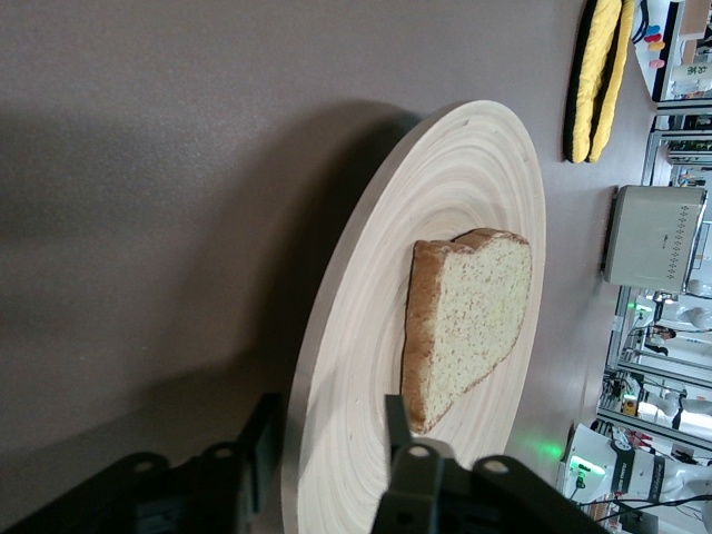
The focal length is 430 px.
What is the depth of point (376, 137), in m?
0.223
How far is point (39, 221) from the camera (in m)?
0.111
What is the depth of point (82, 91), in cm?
11.3
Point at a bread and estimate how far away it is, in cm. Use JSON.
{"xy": [467, 317], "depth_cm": 26.5}
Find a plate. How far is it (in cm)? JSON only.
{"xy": [445, 178], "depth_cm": 22.6}
